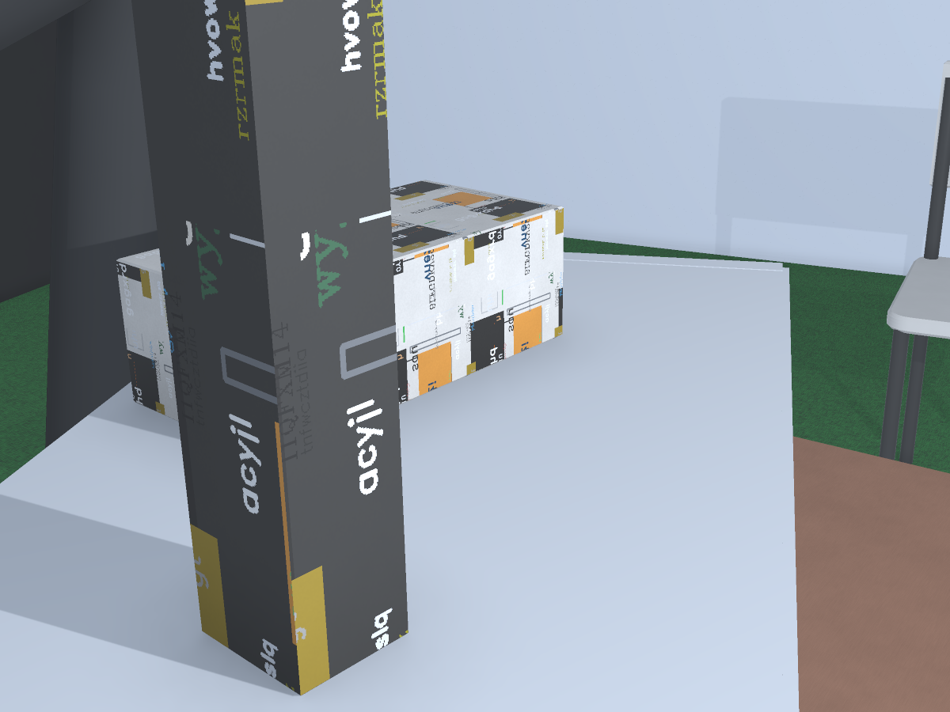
Q1. What's the distance to the spot at <379, 420> from the camera position?
A1. around 12.5 inches

Q2. distance camera the spot at <16, 462>
A2. around 107.2 inches

Q3. Range to the spot at <464, 357>?
A3. around 20.5 inches

